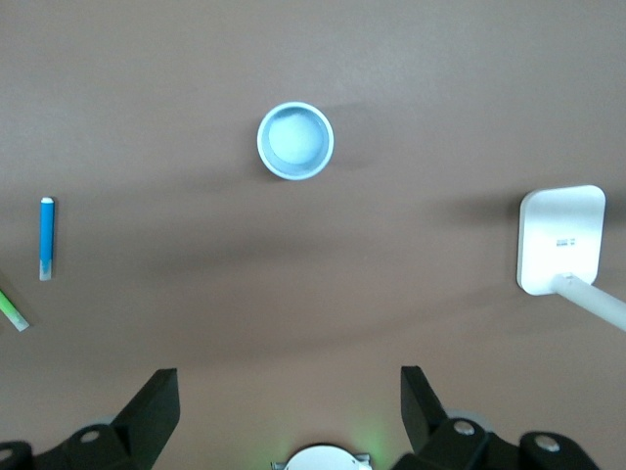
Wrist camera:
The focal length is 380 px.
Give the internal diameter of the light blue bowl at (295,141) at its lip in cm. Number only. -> 8.1
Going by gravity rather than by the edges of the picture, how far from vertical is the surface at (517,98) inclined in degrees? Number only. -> 90
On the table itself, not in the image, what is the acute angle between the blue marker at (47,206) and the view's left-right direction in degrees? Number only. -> 76
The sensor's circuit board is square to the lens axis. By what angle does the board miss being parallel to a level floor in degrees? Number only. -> 17
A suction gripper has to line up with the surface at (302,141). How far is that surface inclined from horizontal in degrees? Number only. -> 8
